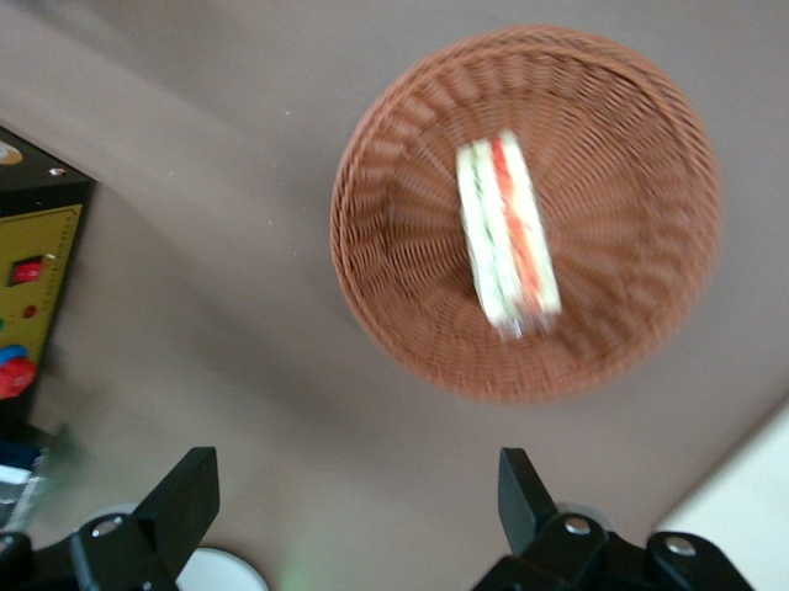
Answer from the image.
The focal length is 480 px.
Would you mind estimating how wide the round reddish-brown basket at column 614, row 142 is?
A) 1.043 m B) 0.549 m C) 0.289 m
C) 0.289 m
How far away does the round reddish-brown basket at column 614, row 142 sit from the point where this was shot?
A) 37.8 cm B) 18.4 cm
A) 37.8 cm
